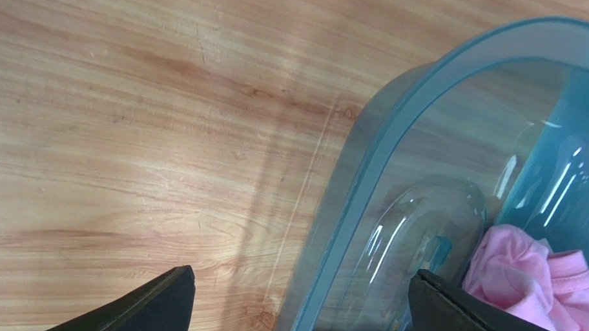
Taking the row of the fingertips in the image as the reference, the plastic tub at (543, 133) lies above it.
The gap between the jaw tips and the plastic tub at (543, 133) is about 229 millimetres.
